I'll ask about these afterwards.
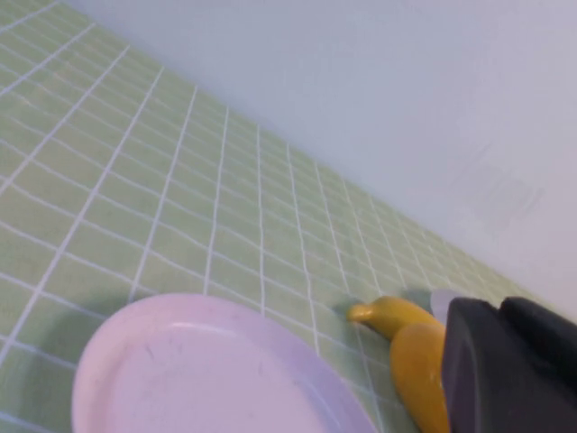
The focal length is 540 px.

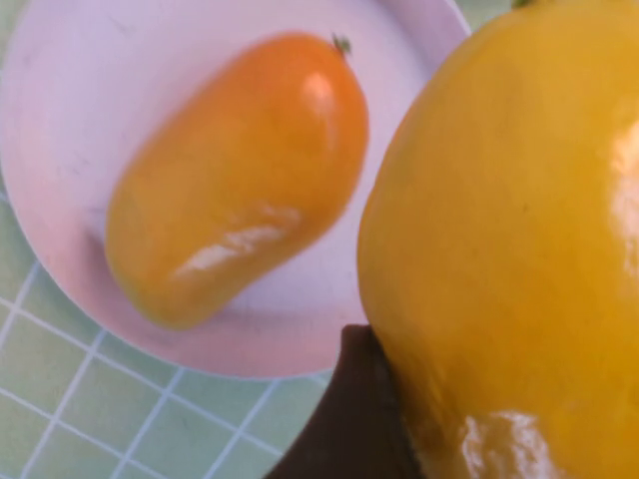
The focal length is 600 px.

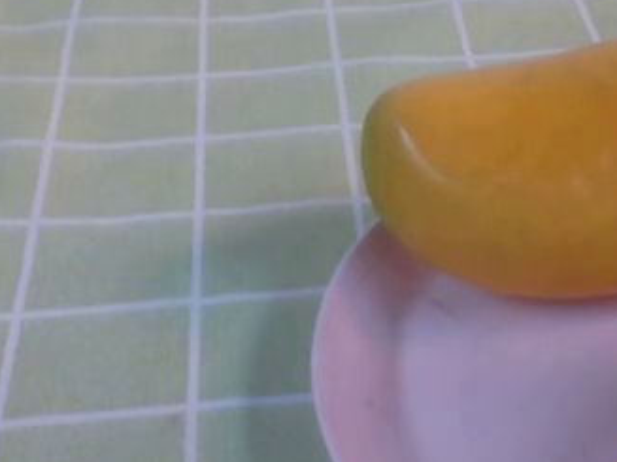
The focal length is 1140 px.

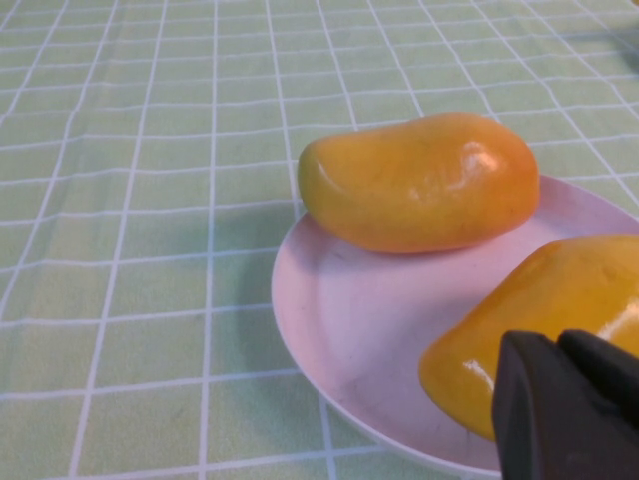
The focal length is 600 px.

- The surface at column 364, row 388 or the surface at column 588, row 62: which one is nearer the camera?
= surface at column 364, row 388
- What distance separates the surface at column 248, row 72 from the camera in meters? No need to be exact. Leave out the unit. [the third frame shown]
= 0.41
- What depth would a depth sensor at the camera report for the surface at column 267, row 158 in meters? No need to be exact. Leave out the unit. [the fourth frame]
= 0.38
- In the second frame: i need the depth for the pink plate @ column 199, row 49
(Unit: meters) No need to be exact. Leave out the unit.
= 0.23
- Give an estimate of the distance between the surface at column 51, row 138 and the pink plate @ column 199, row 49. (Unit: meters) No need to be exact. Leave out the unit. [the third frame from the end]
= 0.07
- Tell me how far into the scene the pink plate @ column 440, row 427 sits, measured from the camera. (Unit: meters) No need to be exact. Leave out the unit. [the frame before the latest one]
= 0.27
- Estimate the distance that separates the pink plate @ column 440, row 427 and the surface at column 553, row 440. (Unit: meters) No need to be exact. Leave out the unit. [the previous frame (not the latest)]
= 0.03
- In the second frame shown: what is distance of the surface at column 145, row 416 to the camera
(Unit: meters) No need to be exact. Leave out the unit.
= 0.29
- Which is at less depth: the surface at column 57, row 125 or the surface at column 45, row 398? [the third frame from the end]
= surface at column 57, row 125
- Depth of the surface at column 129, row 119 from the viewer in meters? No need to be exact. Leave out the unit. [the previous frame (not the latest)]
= 0.39
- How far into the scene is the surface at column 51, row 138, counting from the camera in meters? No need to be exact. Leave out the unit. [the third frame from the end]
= 0.24
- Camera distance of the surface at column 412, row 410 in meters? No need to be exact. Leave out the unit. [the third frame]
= 0.28
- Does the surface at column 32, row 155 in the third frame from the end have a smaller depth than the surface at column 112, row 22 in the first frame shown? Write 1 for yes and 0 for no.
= 1
